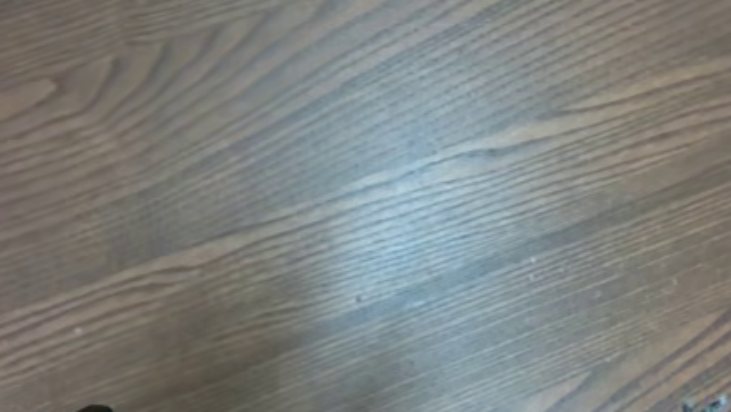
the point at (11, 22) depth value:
14.6 inches.
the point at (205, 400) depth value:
13.6 inches.
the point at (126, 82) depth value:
14.5 inches.
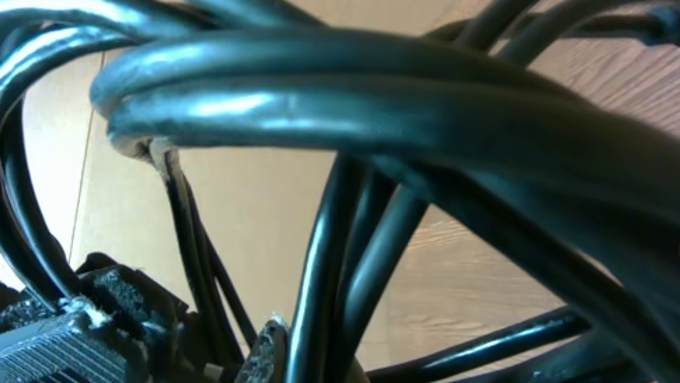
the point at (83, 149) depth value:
36.4 inches.
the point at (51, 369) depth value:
3.8 inches.
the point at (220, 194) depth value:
38.8 inches.
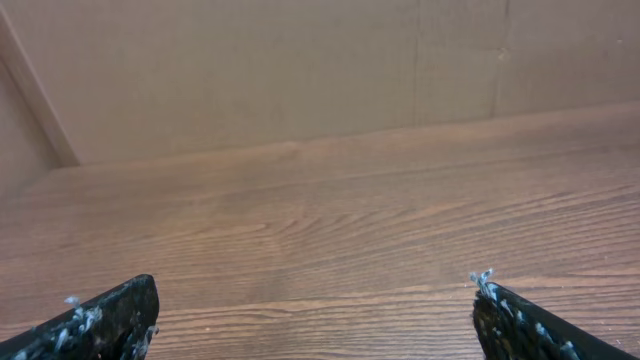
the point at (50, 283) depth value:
14.2 inches.
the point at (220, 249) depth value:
14.8 inches.
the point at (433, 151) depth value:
20.3 inches.
